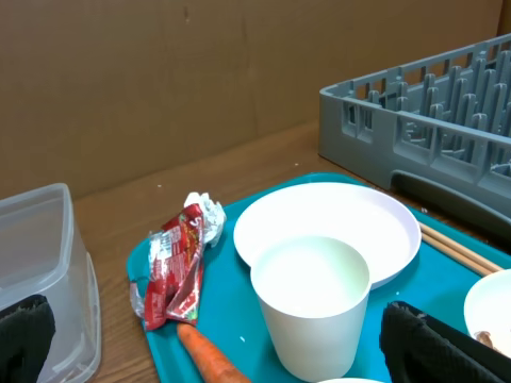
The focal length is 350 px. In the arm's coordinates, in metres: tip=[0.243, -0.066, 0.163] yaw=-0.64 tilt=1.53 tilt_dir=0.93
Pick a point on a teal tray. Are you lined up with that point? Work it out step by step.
Teal tray: pixel (433, 283)
Spot straight below the gripper: below the picture
Offset right in the picture ≈ 0.165 m
Offset up in the picture ≈ 0.162 m
Picture right, in the arm's axes = (cos(yaw), sin(yaw)) = (cos(-0.64), sin(-0.64)) = (0.802, -0.597)
Picture up, in the arm's axes = (-sin(yaw), cos(yaw)) = (0.597, 0.802)
Move = offset right * picture right + offset up * picture up = 0.165 * (0.802, -0.597) + 0.162 * (0.597, 0.802) = (0.229, 0.031) m
New position = tip + move = (0.243, -0.066) + (0.229, 0.031) = (0.472, -0.035) m
Distance to move = sqrt(0.229^2 + 0.031^2) = 0.231 m
Lined up (within 0.02 m)? 0.231 >= 0.02, so no
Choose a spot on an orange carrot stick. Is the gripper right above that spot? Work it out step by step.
Orange carrot stick: pixel (211, 363)
Spot straight below the gripper: below the picture
Offset right in the picture ≈ -0.031 m
Offset up in the picture ≈ 0.097 m
Picture right, in the arm's axes = (cos(yaw), sin(yaw)) = (cos(-0.64), sin(-0.64)) = (0.802, -0.597)
Picture up, in the arm's axes = (-sin(yaw), cos(yaw)) = (0.597, 0.802)
Move = offset right * picture right + offset up * picture up = -0.031 * (0.802, -0.597) + 0.097 * (0.597, 0.802) = (0.033, 0.096) m
New position = tip + move = (0.243, -0.066) + (0.033, 0.096) = (0.276, 0.030) m
Distance to move = sqrt(0.033^2 + 0.096^2) = 0.102 m
Lined up (within 0.02 m)? 0.102 >= 0.02, so no
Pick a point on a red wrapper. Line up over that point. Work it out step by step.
Red wrapper: pixel (176, 255)
Spot straight below the gripper: below the picture
Offset right in the picture ≈ -0.070 m
Offset up in the picture ≈ 0.225 m
Picture right, in the arm's axes = (cos(yaw), sin(yaw)) = (cos(-0.64), sin(-0.64)) = (0.802, -0.597)
Picture up, in the arm's axes = (-sin(yaw), cos(yaw)) = (0.597, 0.802)
Move = offset right * picture right + offset up * picture up = -0.070 * (0.802, -0.597) + 0.225 * (0.597, 0.802) = (0.078, 0.222) m
New position = tip + move = (0.243, -0.066) + (0.078, 0.222) = (0.321, 0.156) m
Distance to move = sqrt(0.078^2 + 0.222^2) = 0.235 m
Lined up before the move (within 0.02 m)? 0.235 >= 0.02, so no
